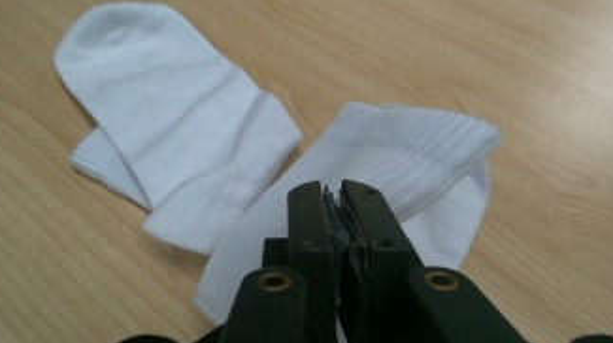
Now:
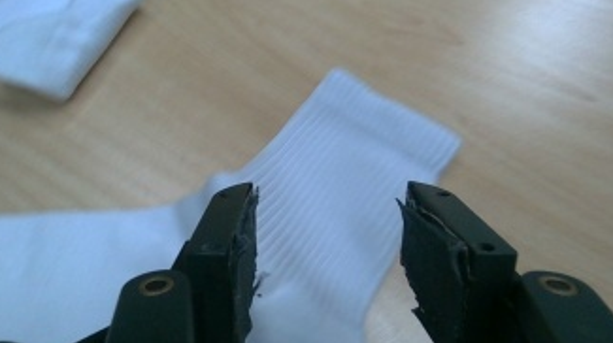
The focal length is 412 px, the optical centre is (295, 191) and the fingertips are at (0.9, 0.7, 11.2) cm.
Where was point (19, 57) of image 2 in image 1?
[191, 223]
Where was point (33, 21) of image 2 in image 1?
[204, 180]
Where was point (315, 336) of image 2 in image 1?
out of view
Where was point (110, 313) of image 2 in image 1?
out of view
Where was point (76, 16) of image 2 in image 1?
[241, 169]
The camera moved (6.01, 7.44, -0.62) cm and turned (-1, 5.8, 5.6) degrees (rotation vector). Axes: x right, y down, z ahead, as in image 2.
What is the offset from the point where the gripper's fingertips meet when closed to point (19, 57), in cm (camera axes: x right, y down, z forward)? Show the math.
Match in image 1: (191, 223)
Lens distortion: small
Corrected for the turn = (191, 223) rotated by (1, -5.8, -5.6) degrees = (149, 229)
Parallax in y = 229 − 57 = 172 px
Pixels from centre = 229 − 191 = 38 px
Depth = (focal length × move down − pixels from centre × move ahead) / parallax = (412 × 7.44 − 38 × (-0.62)) / 172 = (3065.28 − (-23.56)) / 172 = 3088.84 / 172 = 18.0 cm
Right of the camera ≈ -12.2 cm
Down from the camera ≈ -6.0 cm
From the fingertips = (right, down, depth) − fingertips = (-12.2, -6.0, 18.0) − (0.9, 0.7, 11.2) = (-13.1, -6.7, 6.8) cm
Between the fingers? no
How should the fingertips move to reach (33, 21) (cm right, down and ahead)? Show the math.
Match in image 1: (204, 180)
Lens distortion: small
Corrected for the turn = (204, 180) rotated by (1, -5.8, -5.6) degrees = (158, 184)
Parallax in y = 184 − 21 = 163 px
Pixels from centre = 184 − 191 = -7 px
Depth = (focal length × move down − pixels from centre × move ahead) / parallax = (412 × 7.44 − (-7) × (-0.62)) / 163 = (3065.28 − 4.34) / 163 = 3060.94 / 163 = 18.8 cm
Right of the camera ≈ -12.1 cm
Down from the camera ≈ -7.9 cm
From the fingertips = (right, down, depth) − fingertips = (-12.1, -7.9, 18.8) − (0.9, 0.7, 11.2) = (-13.0, -8.6, 7.6) cm
Between the fingers? no
